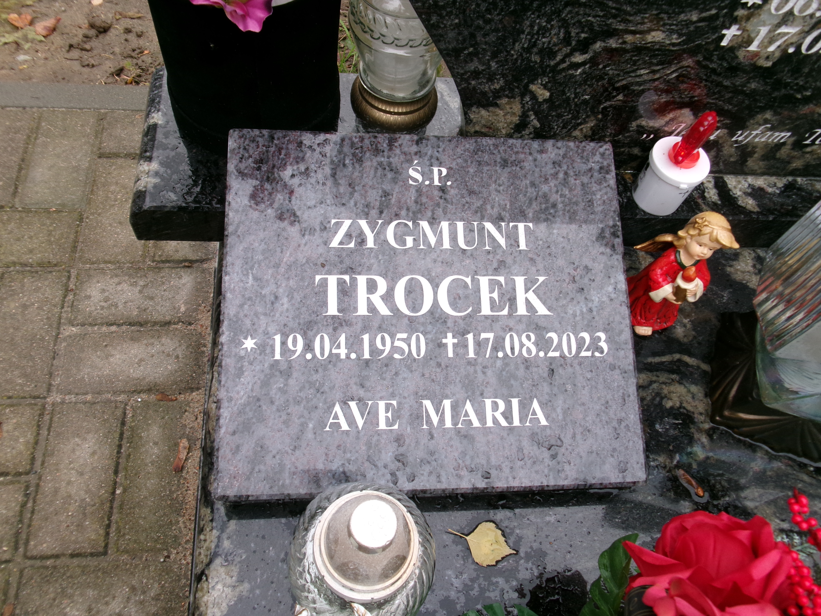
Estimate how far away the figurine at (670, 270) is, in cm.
71.5
